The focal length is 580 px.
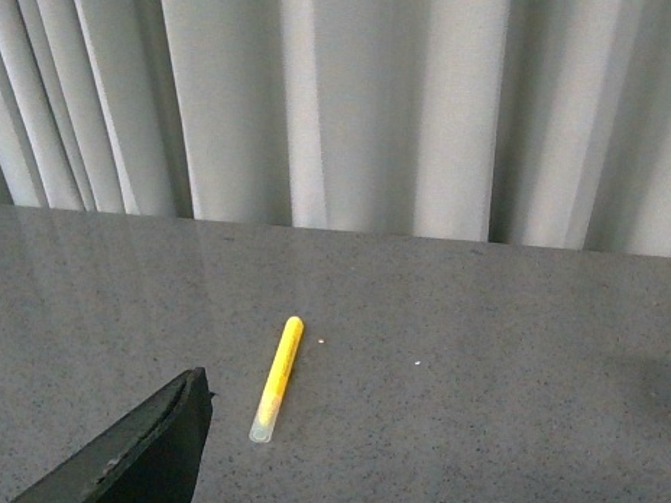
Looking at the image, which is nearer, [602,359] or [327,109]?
[602,359]

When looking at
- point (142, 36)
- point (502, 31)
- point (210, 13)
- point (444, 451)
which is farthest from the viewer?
point (142, 36)

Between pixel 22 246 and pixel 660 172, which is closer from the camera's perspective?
pixel 660 172

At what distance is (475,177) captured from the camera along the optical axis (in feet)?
2.053

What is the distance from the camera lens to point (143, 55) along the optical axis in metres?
0.645

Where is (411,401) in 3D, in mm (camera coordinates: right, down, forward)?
(59, 116, 442)

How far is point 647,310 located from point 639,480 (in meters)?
0.226

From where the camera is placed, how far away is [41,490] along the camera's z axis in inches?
2.78

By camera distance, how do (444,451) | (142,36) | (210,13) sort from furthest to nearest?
(142,36)
(210,13)
(444,451)

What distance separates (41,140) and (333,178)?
33.3 centimetres

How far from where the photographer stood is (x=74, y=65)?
61.9 cm

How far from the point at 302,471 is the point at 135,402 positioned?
0.148m

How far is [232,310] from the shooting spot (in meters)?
0.552

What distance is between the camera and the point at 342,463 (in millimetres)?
391

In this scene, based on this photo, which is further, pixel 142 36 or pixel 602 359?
pixel 142 36

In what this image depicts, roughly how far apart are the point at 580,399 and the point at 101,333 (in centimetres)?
41.2

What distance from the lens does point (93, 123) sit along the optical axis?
65.8 cm

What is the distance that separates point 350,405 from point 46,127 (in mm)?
482

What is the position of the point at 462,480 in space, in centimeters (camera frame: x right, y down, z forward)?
(8.5, 15.4, 37.6)

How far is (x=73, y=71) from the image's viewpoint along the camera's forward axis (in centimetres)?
62.1

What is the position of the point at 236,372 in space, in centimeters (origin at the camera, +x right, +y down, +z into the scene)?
(-7.9, 9.8, 47.4)

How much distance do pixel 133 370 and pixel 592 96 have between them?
0.499m

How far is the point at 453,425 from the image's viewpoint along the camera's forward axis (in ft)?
1.372
